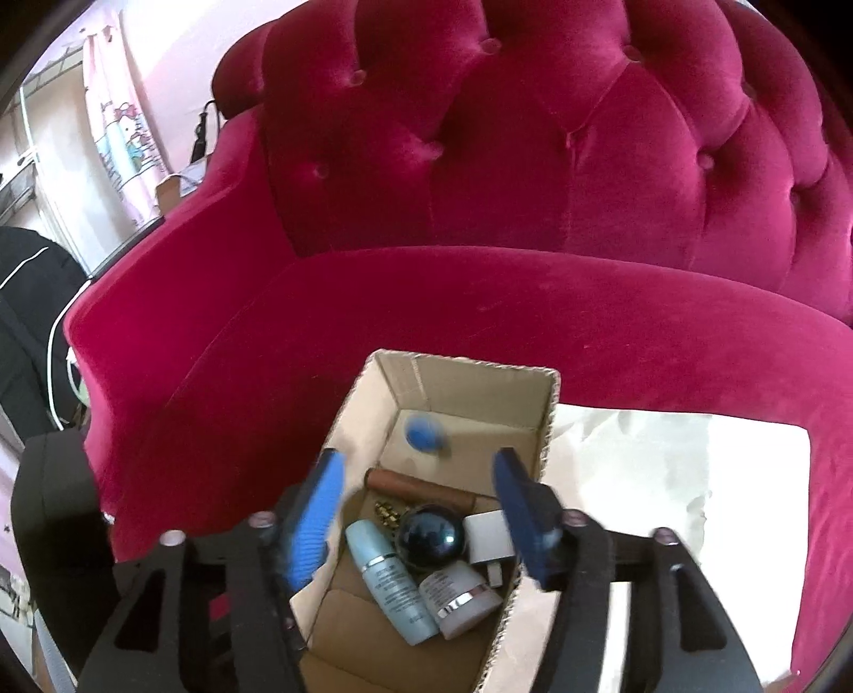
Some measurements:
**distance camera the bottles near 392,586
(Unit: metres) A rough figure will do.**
Around 0.15 m.

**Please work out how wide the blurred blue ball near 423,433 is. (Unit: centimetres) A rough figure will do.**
Roughly 3 cm.

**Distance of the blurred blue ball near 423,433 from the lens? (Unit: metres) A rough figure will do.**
I'd say 0.23 m.

